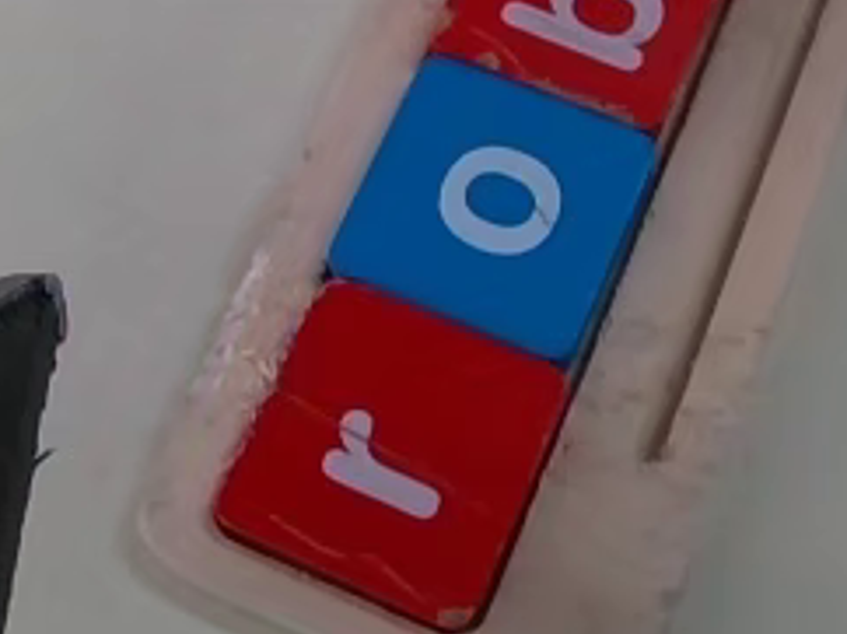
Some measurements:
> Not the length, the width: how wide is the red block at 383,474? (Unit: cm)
Best guess: 3.2 cm.
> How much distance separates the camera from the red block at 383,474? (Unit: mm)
Approximately 156 mm.
